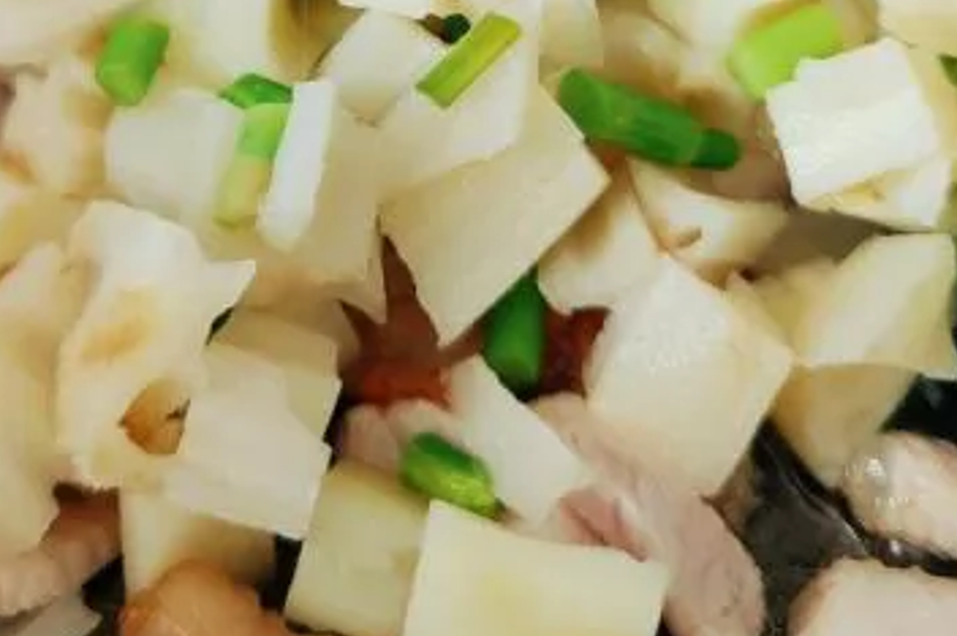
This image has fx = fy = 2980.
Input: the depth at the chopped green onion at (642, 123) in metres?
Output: 0.33
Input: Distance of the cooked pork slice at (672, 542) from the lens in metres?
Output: 0.32
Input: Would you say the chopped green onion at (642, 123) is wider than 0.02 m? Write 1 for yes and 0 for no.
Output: 0
